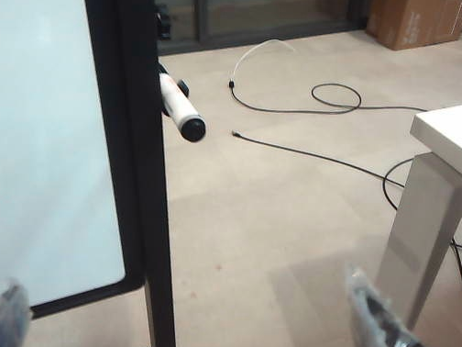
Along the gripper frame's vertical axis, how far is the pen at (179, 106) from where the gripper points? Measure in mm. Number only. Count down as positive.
39

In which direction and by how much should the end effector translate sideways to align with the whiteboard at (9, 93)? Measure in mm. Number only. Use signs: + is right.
-120

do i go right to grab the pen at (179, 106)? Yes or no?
No

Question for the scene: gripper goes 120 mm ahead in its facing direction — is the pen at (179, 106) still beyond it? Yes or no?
Yes

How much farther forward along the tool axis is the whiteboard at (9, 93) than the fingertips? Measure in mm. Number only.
155

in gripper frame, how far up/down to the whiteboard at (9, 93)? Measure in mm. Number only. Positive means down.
29

